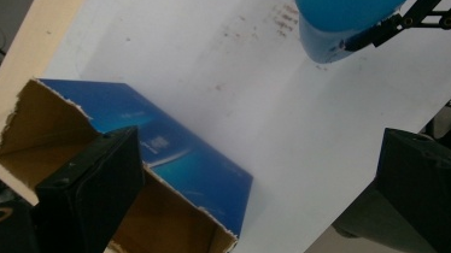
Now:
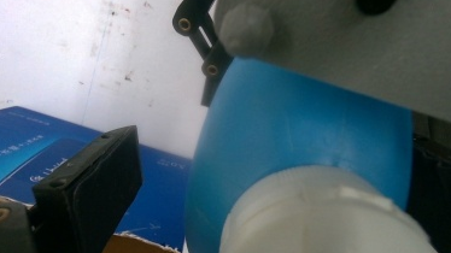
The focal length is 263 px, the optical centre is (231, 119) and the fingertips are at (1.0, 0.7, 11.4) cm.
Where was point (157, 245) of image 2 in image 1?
[223, 226]
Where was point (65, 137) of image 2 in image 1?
[158, 120]
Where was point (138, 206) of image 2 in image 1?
[209, 192]
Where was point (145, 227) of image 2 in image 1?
[215, 209]
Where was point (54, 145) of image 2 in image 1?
[152, 123]
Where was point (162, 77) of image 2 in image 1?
[246, 95]
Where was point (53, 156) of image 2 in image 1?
[149, 132]
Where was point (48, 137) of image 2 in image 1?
[147, 116]
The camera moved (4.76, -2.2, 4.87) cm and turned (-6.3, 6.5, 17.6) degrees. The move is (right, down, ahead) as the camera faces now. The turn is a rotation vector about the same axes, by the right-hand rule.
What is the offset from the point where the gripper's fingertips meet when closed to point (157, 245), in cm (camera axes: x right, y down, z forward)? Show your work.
In image 1: (223, 226)
Lens distortion: small
With the camera's turn undone = (223, 226) rotated by (6.3, -6.5, -17.6) degrees = (222, 196)
Parallax in x = 222 - 157 = 65 px
Pixels from centre = 222 - 231 = -9 px
Depth = (focal length × move right - pixels from centre × move ahead) / parallax = (263 × 4.76 - (-9) × 4.87) / 65 = (1251.88 - (-43.83)) / 65 = 1295.71 / 65 = 19.9 cm
Right of the camera ≈ -5.7 cm
Down from the camera ≈ 9.6 cm
Offset = (right, down, depth) - fingertips = (-5.7, 9.6, 19.9) - (1.0, 0.7, 11.4) = (-6.7, 8.9, 8.5) cm
If I closed now, would that point be between the fingertips? no
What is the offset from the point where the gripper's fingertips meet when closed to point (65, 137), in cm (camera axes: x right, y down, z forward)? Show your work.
In image 1: (158, 120)
Lens distortion: small
With the camera's turn undone = (158, 120) rotated by (6.3, -6.5, -17.6) degrees = (124, 119)
Parallax in x = 124 - 65 = 59 px
Pixels from centre = 124 - 231 = -107 px
Depth = (focal length × move right - pixels from centre × move ahead) / parallax = (263 × 4.76 - (-107) × 4.87) / 59 = (1251.88 - (-521.09)) / 59 = 1772.97 / 59 = 30.1 cm
Right of the camera ≈ -19.3 cm
Down from the camera ≈ 2.1 cm
Offset = (right, down, depth) - fingertips = (-19.3, 2.1, 30.1) - (1.0, 0.7, 11.4) = (-20.3, 1.4, 18.7) cm
If I closed now, would that point be between the fingertips? no
